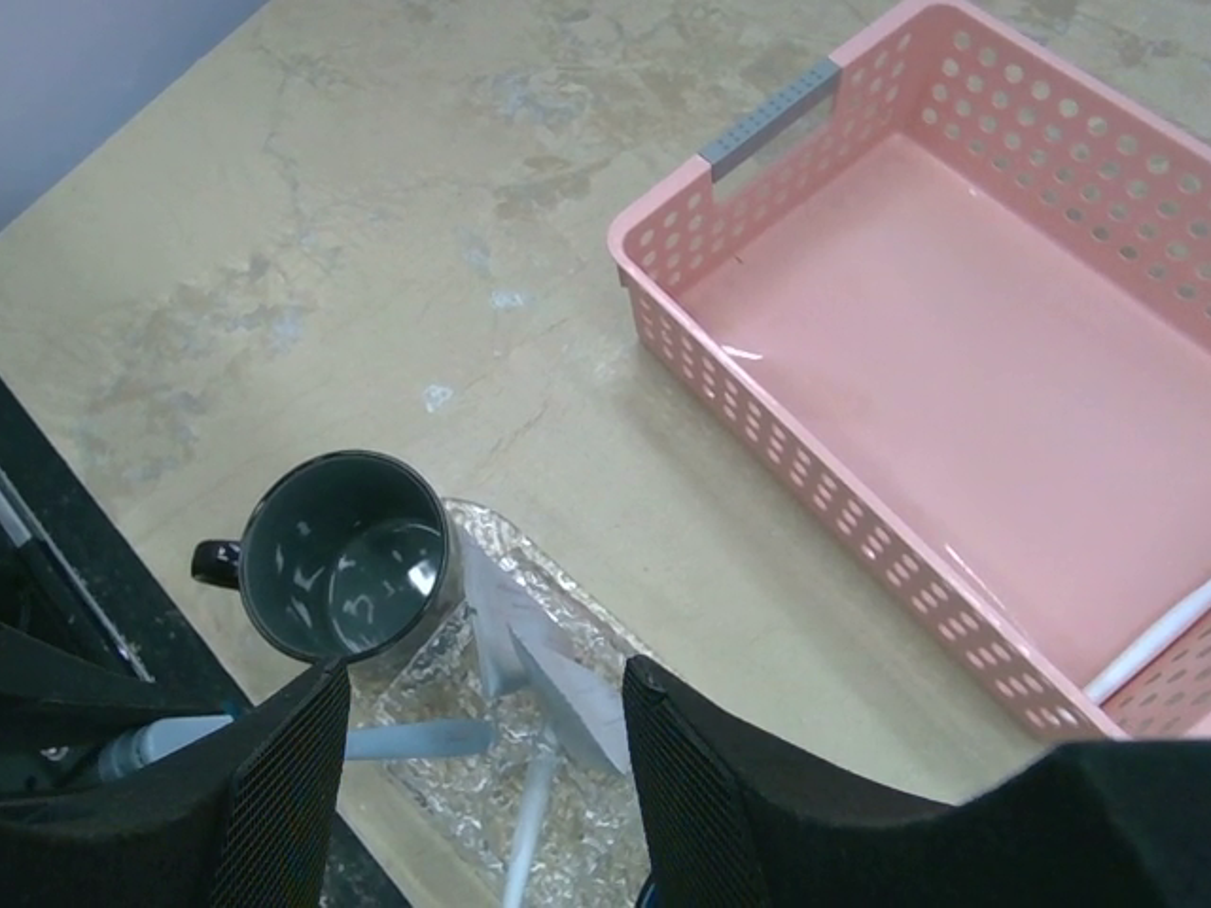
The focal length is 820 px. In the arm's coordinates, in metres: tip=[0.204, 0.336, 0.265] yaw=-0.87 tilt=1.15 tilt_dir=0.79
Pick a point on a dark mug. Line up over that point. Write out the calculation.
Dark mug: at (341, 566)
Spot straight below the gripper: (556, 721)
Gap right in the image ≈ -0.125 m
Gap up in the image ≈ 0.094 m
Image right, in the arm's axes = (cos(yaw), sin(yaw)) = (cos(-0.87), sin(-0.87)) = (0.645, -0.764)
Image up, in the arm's axes = (-sin(yaw), cos(yaw)) = (0.764, 0.645)
Move = gap right × image right + gap up × image up = -0.125 × (0.645, -0.764) + 0.094 × (0.764, 0.645) = (-0.009, 0.156) m
Goal = tip + move = (0.204, 0.336) + (-0.009, 0.156) = (0.195, 0.492) m
Distance to move = √((-0.009)² + 0.156²) = 0.156 m
Already lined up (within 0.02 m)? 0.156 ≥ 0.02, so no
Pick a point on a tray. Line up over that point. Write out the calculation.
Tray: at (954, 269)
Spot straight below the gripper: (556, 721)
Gap right in the image ≈ 0.196 m
Gap up in the image ≈ 0.232 m
Image right, in the arm's axes = (cos(yaw), sin(yaw)) = (cos(-0.87), sin(-0.87)) = (0.645, -0.764)
Image up, in the arm's axes = (-sin(yaw), cos(yaw)) = (0.764, 0.645)
Move = gap right × image right + gap up × image up = 0.196 × (0.645, -0.764) + 0.232 × (0.764, 0.645) = (0.304, 0.000) m
Goal = tip + move = (0.204, 0.336) + (0.304, 0.000) = (0.508, 0.336) m
Distance to move = √(0.304² + 0.000²) = 0.304 m
Already lined up (within 0.02 m)? 0.304 ≥ 0.02, so no
